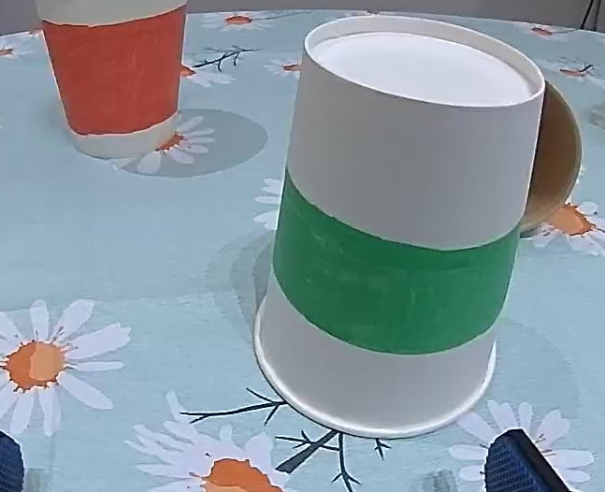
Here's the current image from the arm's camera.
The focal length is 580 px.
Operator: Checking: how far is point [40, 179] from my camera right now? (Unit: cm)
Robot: 24.5 cm
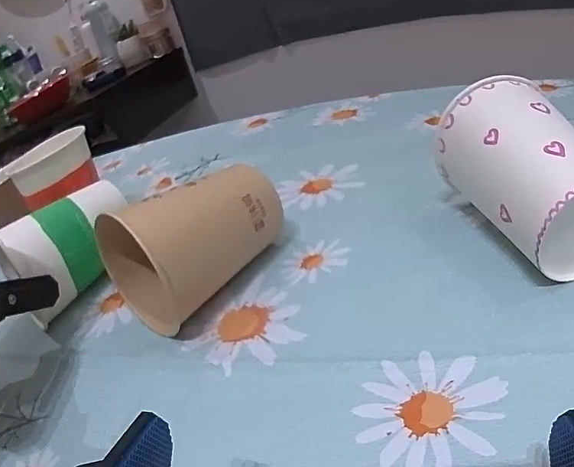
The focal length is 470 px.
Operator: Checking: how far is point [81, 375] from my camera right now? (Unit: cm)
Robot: 23.1 cm
